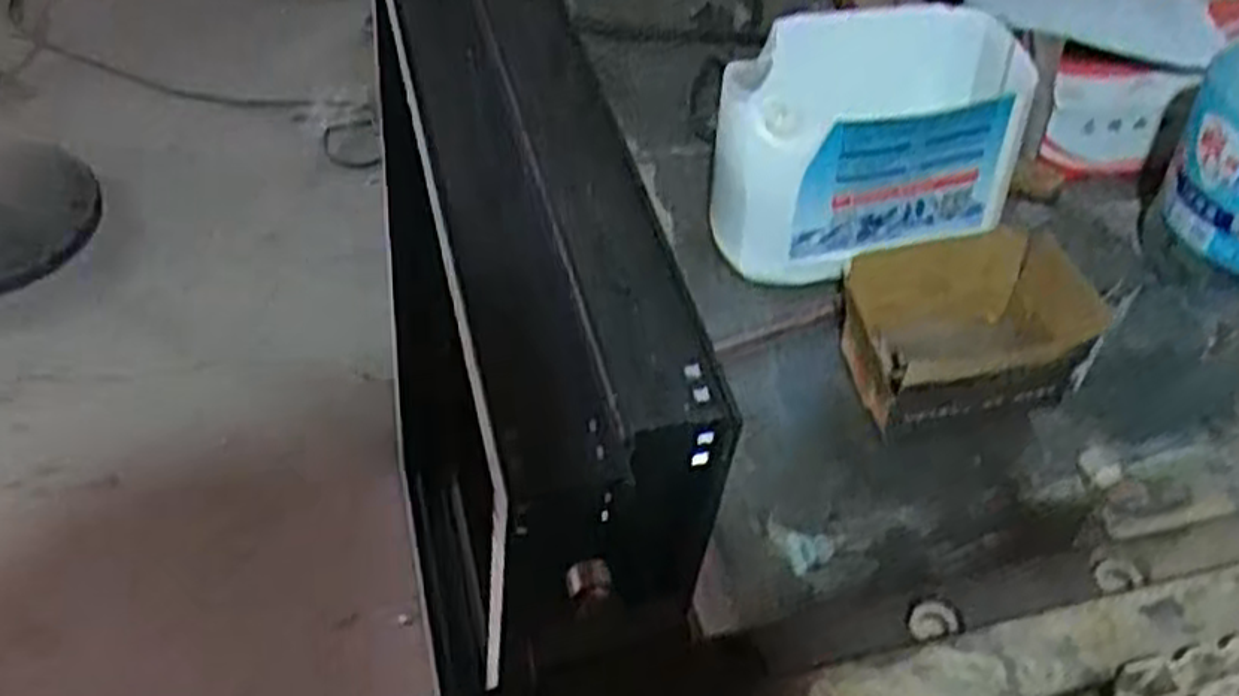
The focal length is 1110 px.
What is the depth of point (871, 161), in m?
0.704
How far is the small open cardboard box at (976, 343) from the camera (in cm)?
71.5
